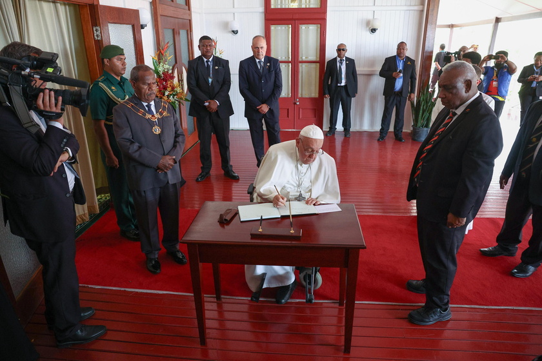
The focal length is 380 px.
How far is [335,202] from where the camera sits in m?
2.83

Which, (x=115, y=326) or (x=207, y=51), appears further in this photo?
(x=207, y=51)

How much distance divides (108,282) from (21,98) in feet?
5.69

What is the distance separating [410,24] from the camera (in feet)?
24.5

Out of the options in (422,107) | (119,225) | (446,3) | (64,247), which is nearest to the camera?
(64,247)

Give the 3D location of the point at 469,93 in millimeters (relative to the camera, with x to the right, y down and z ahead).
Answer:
(1197, -528, 2273)

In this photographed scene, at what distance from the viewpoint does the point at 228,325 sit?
258 centimetres

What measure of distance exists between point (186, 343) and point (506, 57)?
7.01 metres

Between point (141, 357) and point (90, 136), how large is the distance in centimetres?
305

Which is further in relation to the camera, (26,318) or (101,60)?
(101,60)

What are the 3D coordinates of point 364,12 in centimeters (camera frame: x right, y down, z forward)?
(186, -335, 750)

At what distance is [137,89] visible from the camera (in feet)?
9.23

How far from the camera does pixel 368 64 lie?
7.77 meters

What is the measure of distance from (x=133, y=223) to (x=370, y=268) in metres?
2.34

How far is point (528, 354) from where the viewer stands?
2.32 metres

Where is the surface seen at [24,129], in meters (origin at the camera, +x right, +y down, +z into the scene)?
(-1.26, -0.26, 1.93)

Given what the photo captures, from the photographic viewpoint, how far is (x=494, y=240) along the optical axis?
3.69m

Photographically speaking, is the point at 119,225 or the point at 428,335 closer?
the point at 428,335

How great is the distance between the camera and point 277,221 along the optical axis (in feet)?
7.62

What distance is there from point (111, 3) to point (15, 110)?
300 centimetres

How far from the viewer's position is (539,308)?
2730 mm

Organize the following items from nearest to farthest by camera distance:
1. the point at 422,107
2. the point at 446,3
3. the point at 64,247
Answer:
the point at 64,247, the point at 422,107, the point at 446,3

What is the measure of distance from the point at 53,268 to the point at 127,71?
3.18m
